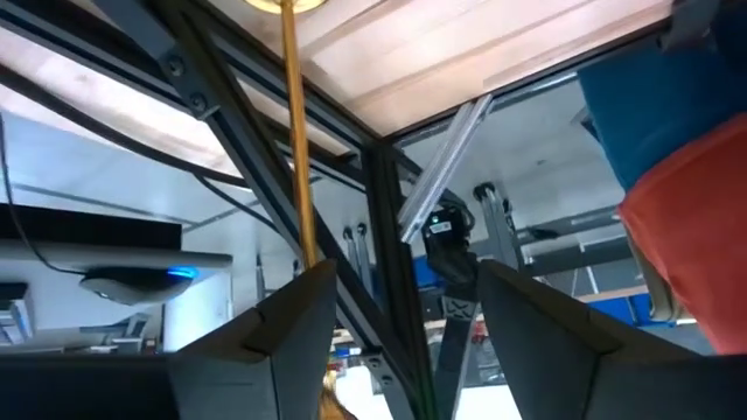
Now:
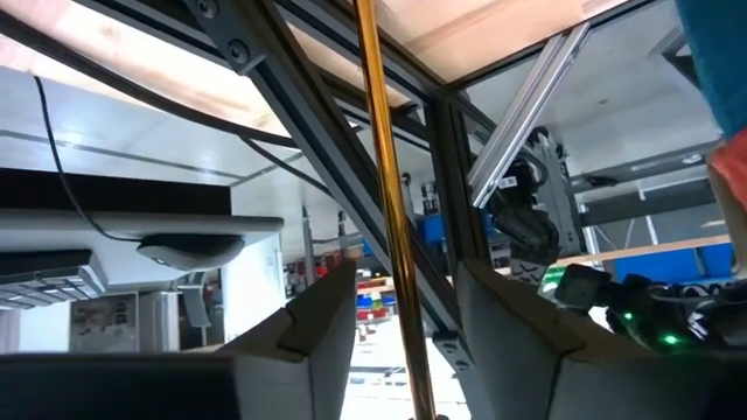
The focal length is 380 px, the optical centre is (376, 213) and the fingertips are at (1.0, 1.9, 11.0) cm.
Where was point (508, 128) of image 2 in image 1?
[433, 173]
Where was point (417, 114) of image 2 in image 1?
[356, 162]
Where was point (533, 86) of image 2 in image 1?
[451, 141]
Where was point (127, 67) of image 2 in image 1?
[97, 109]
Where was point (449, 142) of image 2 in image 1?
[382, 186]
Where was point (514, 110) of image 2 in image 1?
[437, 160]
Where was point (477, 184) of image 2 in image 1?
[406, 222]
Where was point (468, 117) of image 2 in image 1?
[401, 165]
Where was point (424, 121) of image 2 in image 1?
[361, 168]
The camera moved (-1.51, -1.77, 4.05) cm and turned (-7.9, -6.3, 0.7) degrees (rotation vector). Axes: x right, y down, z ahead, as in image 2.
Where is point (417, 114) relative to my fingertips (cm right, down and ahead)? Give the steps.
Match in image 1: (356, 162)
Lens distortion: small
Without the rotation = (356, 162) rotated by (7.9, 6.3, -0.7) degrees = (397, 107)
Parallax in x = 397 - 417 = -20 px
Pixels from centre = 397 - 376 = 21 px
Depth = (focal length × move right - pixels from centre × move ahead) / parallax = (380 × (-1.51) - 21 × 4.05) / (-20) = (-573.8 - 85.05) / (-20) = -658.85 / (-20) = 32.9 cm
Right of the camera = (x - centre x) × depth / focal length = (417 - 376) × 32.9 / 380 = 3.5 cm
Down from the camera = (y - centre y) × depth / focal length = (114 - 213) × 32.9 / 380 = -8.6 cm
Offset = (right, down, depth) - fingertips = (3.5, -8.6, 32.9) - (1.0, 1.9, 11.0) = (2.5, -10.5, 21.9) cm
Is that point where the fingertips would close? no
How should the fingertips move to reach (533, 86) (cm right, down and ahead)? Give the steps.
Match in image 1: (451, 141)
Lens distortion: small
Without the rotation = (451, 141) rotated by (7.9, 6.3, -0.7) degrees = (498, 81)
Parallax in x = 498 - 533 = -35 px
Pixels from centre = 498 - 376 = 122 px
Depth = (focal length × move right - pixels from centre × move ahead) / parallax = (380 × (-1.51) - 122 × 4.05) / (-35) = (-573.8 - 494.1) / (-35) = -1067.9 / (-35) = 30.5 cm
Right of the camera ≈ 12.9 cm
Down from the camera ≈ -10.3 cm
Offset = (right, down, depth) - fingertips = (12.9, -10.3, 30.5) - (1.0, 1.9, 11.0) = (11.9, -12.2, 19.5) cm
Is that point where the fingertips would close? no
